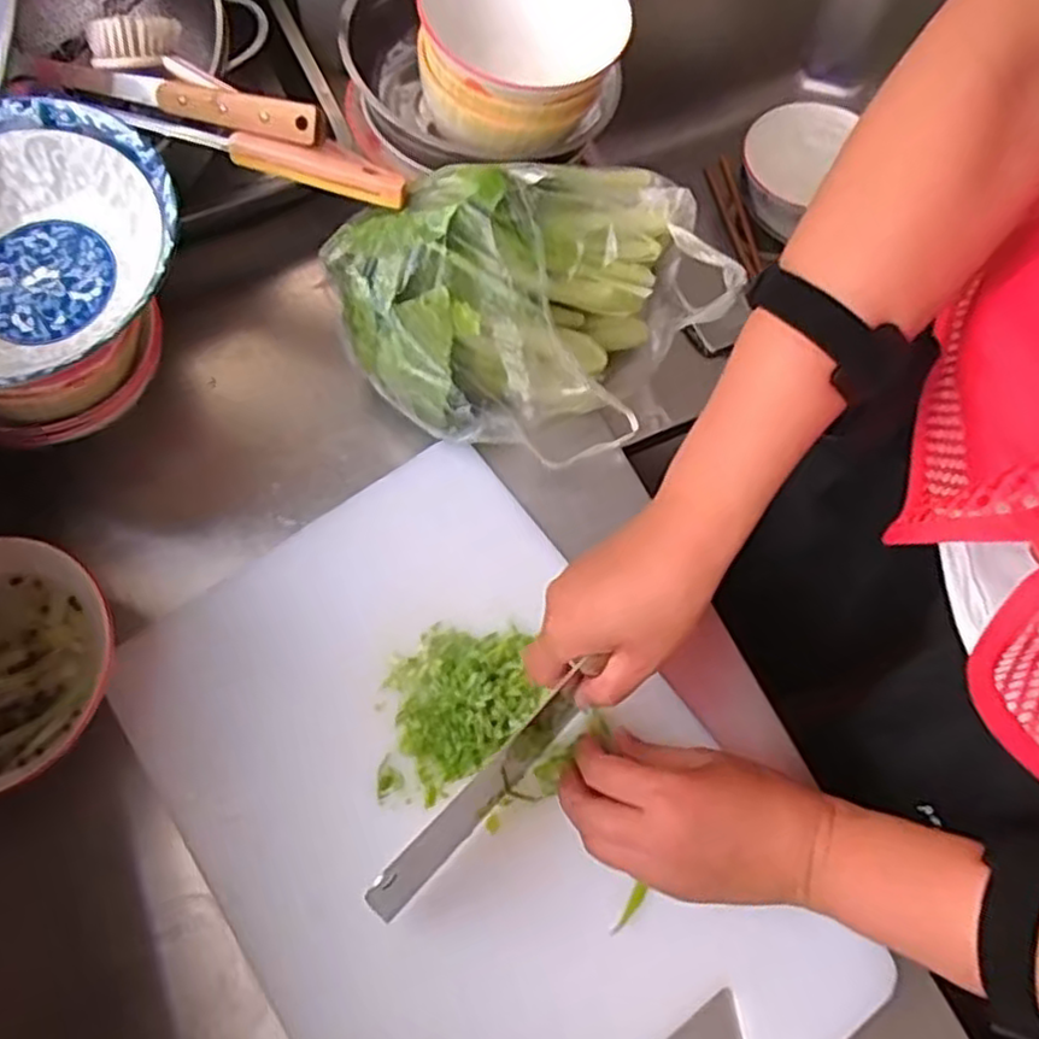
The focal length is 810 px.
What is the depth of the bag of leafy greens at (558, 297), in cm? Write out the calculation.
Edges: (329, 286), (745, 286)
Physical span ≈ 28.6 cm
Apparent span = 745 - 329 = 416 px
Depth = focal length × physical span / apparent span = 810 × 28.6 / 416 = 55.7 cm
